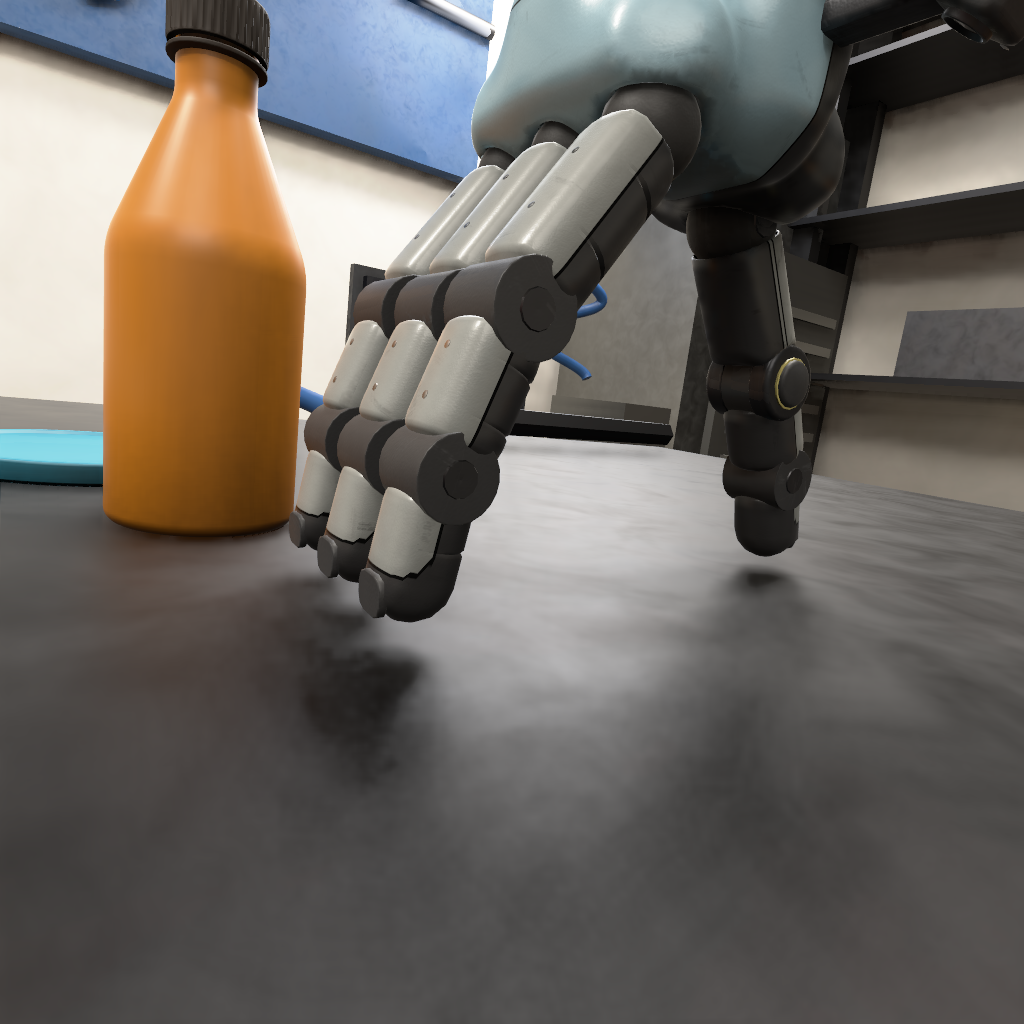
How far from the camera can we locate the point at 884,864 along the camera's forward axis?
0.314 feet

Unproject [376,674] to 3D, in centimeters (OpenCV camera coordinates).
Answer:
(-2.9, 3.5, 13.7)

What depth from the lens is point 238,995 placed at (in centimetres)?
6.4

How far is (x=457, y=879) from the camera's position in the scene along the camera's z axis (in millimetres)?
83

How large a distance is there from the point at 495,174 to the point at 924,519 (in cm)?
50.8

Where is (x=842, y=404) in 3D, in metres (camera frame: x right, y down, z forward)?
(1.605, -0.522, 3.109)

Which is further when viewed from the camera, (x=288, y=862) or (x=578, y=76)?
(x=578, y=76)

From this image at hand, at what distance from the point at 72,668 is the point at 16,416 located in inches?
19.38

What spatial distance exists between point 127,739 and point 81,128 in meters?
2.81

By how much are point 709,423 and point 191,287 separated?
8.669 feet

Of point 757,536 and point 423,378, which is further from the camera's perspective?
point 757,536

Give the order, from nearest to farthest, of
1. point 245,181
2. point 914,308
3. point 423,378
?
point 423,378 → point 245,181 → point 914,308

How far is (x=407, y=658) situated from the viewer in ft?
0.48

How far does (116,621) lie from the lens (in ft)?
0.48

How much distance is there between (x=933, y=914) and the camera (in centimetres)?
8.7

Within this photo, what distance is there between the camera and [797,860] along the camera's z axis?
0.309ft

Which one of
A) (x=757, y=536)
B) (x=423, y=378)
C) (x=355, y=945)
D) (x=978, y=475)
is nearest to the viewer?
(x=355, y=945)

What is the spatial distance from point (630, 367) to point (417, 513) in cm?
291.6

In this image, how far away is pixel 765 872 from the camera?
9.1 centimetres

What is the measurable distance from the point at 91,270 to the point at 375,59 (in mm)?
1362

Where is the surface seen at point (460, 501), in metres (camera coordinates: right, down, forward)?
(-0.011, -0.002, 0.143)

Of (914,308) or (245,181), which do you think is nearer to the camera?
(245,181)

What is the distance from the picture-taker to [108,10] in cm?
206.1
